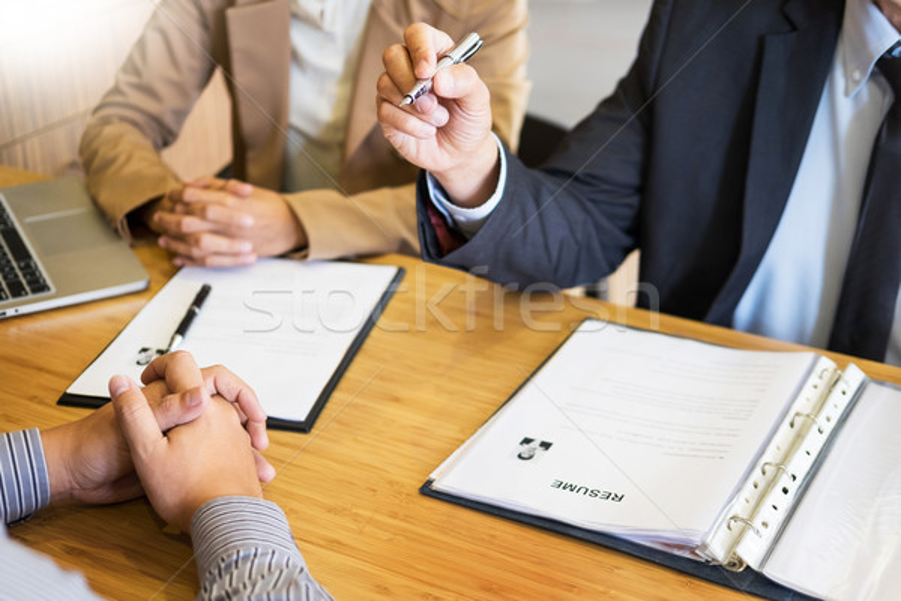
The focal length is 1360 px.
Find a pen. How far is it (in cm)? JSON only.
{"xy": [445, 62], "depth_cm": 112.8}
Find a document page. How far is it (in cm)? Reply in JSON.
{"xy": [628, 434], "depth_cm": 109.2}
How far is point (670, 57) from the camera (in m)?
1.402
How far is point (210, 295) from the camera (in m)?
1.308
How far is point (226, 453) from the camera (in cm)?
101.5
